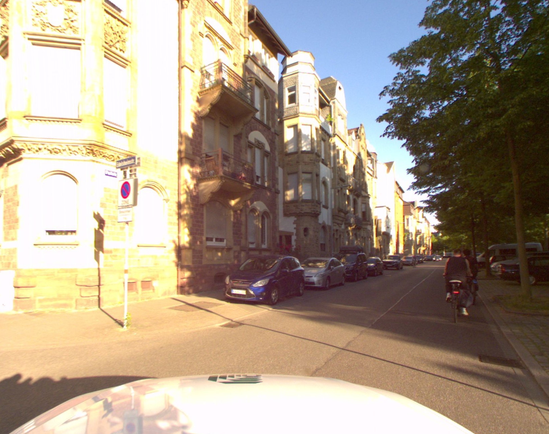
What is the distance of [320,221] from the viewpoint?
26.9m

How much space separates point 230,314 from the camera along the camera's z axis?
8.87 m

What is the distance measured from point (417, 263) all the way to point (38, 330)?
1770 inches

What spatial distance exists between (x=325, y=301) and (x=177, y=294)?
5463 millimetres

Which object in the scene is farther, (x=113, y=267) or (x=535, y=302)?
(x=535, y=302)

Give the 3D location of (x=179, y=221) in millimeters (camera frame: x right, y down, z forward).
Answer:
(-3631, 151, 12039)

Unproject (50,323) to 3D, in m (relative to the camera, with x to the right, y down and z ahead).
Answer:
(-5.08, 2.36, 6.59)

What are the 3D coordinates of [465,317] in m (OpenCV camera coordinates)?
(4.47, 2.39, 8.24)

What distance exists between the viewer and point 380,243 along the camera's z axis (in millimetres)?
49055

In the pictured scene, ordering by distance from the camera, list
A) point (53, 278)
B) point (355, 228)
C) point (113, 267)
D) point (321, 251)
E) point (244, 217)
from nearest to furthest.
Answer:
point (53, 278) < point (113, 267) < point (244, 217) < point (321, 251) < point (355, 228)

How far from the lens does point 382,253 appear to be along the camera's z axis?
5085 centimetres

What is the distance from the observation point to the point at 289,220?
25.2 metres

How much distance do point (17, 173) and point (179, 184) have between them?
17.1 feet

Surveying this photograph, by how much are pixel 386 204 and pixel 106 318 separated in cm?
5236

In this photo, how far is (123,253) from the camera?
9.73 metres

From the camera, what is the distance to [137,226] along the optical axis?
10.4m

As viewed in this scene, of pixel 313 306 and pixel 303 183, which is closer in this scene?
pixel 313 306

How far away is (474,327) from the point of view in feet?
25.7

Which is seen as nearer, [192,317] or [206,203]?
[192,317]

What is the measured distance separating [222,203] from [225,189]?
66 centimetres

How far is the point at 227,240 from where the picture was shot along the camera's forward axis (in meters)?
14.8

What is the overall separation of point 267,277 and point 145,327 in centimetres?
471

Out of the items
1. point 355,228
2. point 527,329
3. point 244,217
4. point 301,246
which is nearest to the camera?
point 527,329
